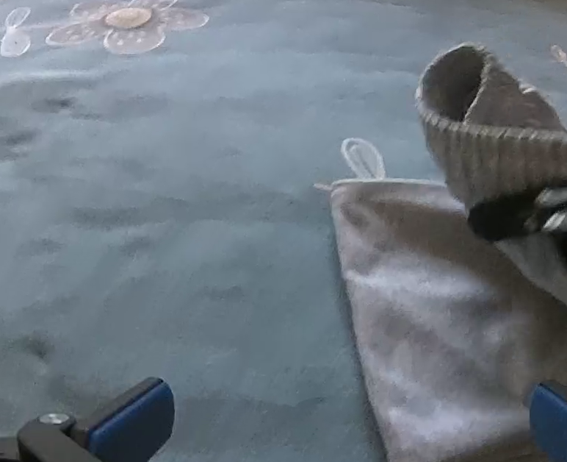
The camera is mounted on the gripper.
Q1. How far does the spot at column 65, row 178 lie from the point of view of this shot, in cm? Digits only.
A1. 36.8

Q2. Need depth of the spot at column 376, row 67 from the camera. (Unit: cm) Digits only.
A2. 50.2

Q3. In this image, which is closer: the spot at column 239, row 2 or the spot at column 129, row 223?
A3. spot at column 129, row 223

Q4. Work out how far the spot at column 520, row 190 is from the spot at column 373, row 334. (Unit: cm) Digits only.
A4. 10.9

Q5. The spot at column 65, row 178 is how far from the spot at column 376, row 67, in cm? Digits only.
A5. 30.0

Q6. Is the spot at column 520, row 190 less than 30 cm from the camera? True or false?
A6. True

